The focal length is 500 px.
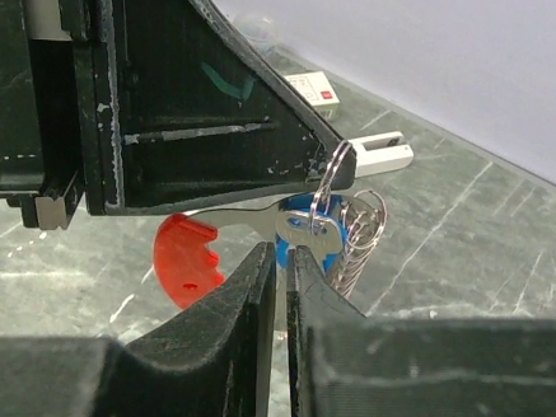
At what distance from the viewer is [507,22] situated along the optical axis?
539 millimetres

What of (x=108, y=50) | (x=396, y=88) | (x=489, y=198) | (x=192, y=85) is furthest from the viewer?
(x=396, y=88)

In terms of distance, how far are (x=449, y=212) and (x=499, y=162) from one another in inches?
5.09

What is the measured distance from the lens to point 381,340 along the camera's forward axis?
0.111 feet

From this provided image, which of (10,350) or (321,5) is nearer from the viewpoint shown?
(10,350)

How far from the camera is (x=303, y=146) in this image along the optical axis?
0.529ft

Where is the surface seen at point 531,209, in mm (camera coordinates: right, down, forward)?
(314, 1, 605)

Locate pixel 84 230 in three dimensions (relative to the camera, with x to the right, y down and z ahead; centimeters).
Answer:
(-18.0, 2.1, 47.6)

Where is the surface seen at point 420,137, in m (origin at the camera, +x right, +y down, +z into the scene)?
(0.184, -0.091, 0.636)

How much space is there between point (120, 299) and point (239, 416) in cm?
40.3

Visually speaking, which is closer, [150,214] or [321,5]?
[150,214]

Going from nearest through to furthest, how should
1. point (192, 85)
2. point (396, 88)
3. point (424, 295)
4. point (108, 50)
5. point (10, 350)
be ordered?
point (10, 350), point (108, 50), point (192, 85), point (424, 295), point (396, 88)

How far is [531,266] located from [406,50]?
30.2cm

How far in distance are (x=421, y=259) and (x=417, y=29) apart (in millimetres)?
281

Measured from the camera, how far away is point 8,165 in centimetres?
12.2

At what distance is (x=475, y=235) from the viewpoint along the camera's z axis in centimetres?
56.4

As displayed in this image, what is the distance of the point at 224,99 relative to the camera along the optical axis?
0.149 m

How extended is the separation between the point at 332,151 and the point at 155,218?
0.360 m

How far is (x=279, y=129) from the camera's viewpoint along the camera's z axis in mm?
156

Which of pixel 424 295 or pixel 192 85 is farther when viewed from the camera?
pixel 424 295

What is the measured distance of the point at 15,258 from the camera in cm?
44.9

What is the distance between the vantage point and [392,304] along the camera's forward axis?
494mm
